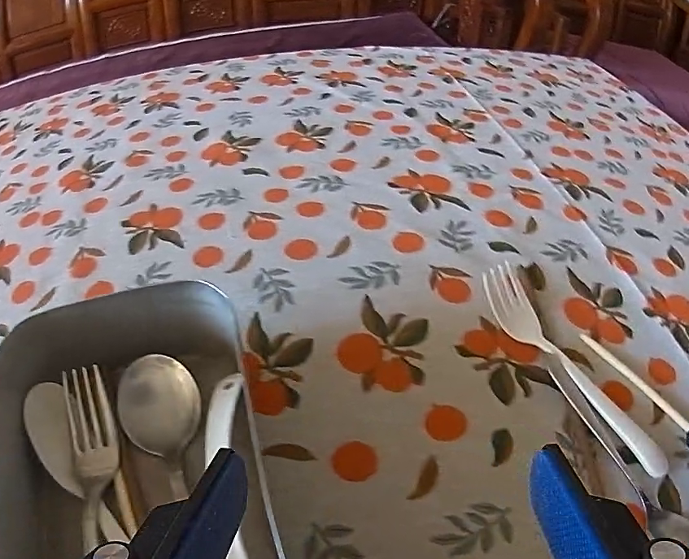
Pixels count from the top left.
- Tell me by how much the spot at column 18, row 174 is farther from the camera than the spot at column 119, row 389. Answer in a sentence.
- Relative to the camera, the spot at column 18, row 174 is deeper than the spot at column 119, row 389 by 7.8 in.
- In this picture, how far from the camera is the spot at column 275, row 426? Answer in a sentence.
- The spot at column 275, row 426 has a depth from the camera of 9.2 in.
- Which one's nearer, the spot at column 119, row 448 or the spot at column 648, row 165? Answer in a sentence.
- The nearer to the camera, of the spot at column 119, row 448 and the spot at column 648, row 165, is the spot at column 119, row 448.
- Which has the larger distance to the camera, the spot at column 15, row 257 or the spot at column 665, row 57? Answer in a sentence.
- Of the spot at column 15, row 257 and the spot at column 665, row 57, the one with the larger depth is the spot at column 665, row 57.
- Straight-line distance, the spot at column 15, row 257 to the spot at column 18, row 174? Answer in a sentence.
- distance from the spot at column 15, row 257 to the spot at column 18, row 174 is roughly 6.1 in
